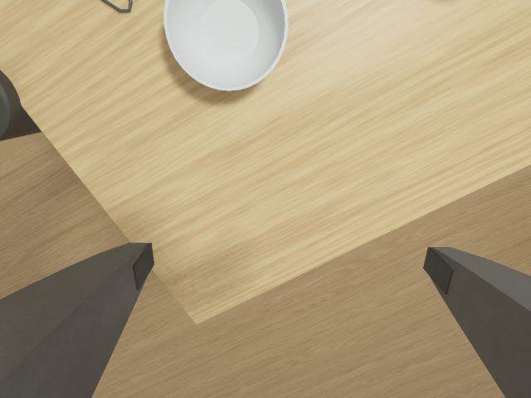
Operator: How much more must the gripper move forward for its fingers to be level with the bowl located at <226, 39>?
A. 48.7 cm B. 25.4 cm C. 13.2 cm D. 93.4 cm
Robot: B
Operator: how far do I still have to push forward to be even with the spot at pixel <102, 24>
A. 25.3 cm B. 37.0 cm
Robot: A
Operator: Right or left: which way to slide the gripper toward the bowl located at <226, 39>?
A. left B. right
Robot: A
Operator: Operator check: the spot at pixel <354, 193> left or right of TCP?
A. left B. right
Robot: B
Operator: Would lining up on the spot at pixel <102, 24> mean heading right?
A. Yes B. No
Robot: B
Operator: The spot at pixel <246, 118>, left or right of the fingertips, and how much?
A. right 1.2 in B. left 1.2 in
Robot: B
